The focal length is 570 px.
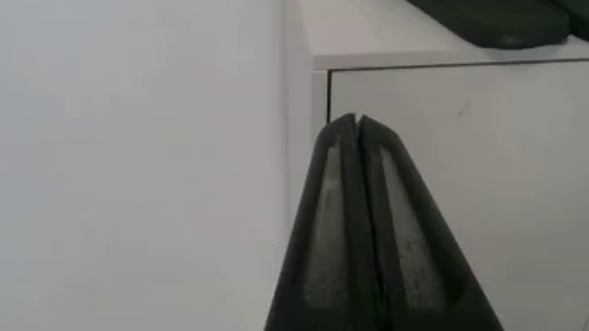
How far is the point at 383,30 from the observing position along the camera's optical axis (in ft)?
1.216

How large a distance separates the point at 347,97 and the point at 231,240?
54.6cm

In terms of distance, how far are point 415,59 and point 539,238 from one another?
0.745 feet

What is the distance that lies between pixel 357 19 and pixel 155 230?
1.844 ft

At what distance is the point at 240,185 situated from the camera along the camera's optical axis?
80.9 centimetres

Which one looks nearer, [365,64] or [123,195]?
[365,64]

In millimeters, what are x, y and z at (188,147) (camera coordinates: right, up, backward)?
(-142, 25, -765)

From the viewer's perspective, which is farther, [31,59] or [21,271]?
[21,271]

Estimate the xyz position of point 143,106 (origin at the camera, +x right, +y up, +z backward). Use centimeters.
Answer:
(-19.2, 7.7, -72.4)

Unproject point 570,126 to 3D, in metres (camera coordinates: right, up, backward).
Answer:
(0.204, 0.029, -0.406)

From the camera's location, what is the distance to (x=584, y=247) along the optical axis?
0.497m

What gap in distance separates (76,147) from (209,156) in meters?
0.174

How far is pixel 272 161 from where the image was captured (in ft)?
2.581

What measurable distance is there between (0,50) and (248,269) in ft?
1.560

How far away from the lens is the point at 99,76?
699 mm

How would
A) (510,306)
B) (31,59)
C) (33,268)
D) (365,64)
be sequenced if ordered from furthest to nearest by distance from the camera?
(33,268) → (31,59) → (510,306) → (365,64)

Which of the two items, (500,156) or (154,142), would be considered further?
(154,142)

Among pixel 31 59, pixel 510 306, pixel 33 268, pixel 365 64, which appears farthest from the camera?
pixel 33 268

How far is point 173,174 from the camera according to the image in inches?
31.09

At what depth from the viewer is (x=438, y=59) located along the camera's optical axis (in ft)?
1.173

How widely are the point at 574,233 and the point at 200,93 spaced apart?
0.460m

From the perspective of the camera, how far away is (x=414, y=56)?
0.353m

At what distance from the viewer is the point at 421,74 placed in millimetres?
363
